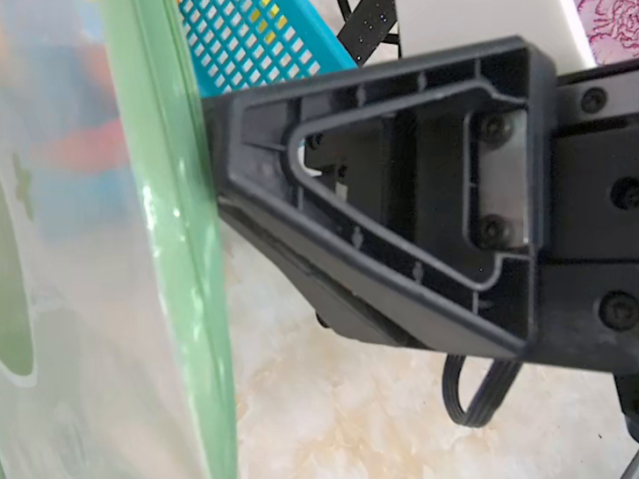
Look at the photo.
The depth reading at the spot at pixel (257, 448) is 352 millimeters.
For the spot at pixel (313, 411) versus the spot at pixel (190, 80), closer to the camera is the spot at pixel (190, 80).
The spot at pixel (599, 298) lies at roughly 131 millimeters from the camera.
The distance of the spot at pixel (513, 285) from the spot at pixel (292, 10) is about 342 millimeters.
